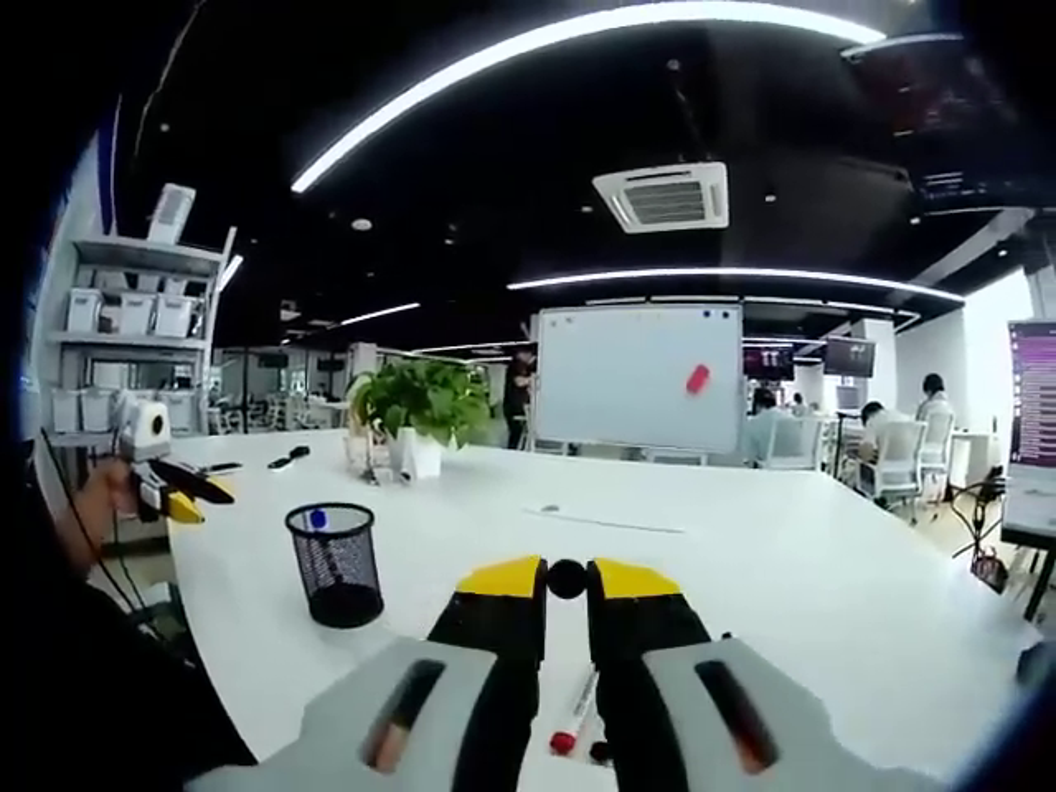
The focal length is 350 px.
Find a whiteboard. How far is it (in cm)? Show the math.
Location: (617, 363)
Opposite edges: (636, 443), (646, 305)
Span in the image = √((646 − 636)² + (443 − 305)²) = 138 px
Actual span ≈ 58.5 cm
Distance = focal length × actual span / span in the image = 350 × 58.5 / 138 = 148.4 cm
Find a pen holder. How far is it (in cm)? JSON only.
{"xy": [353, 578], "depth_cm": 23.9}
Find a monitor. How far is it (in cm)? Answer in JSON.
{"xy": [848, 355], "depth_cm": 234.5}
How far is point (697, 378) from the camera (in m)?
1.306
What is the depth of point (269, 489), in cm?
56.2
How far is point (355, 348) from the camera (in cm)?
529.0
